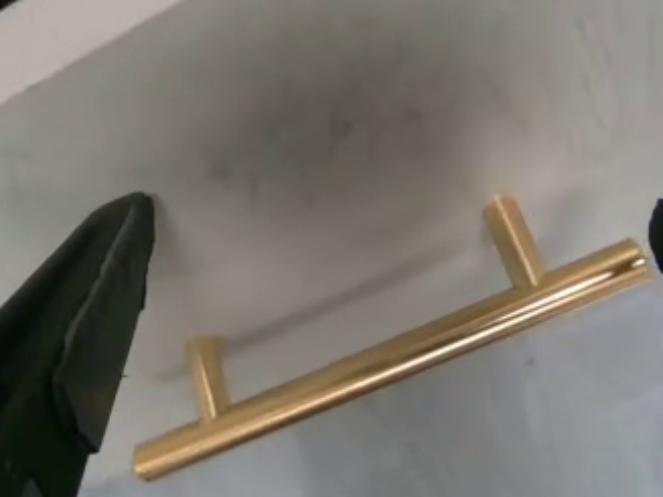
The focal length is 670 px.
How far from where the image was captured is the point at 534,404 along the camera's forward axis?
559 millimetres

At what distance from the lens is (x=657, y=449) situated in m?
0.512

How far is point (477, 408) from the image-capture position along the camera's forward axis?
1.890 feet

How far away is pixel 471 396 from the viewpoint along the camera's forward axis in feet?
1.910

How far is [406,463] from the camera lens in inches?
23.06

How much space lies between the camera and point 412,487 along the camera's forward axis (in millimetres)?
577

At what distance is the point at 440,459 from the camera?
22.67 inches

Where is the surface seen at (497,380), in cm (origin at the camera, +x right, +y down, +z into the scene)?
(14.6, 11.5, 57.7)

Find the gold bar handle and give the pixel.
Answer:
(392, 366)

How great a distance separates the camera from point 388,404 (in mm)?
608
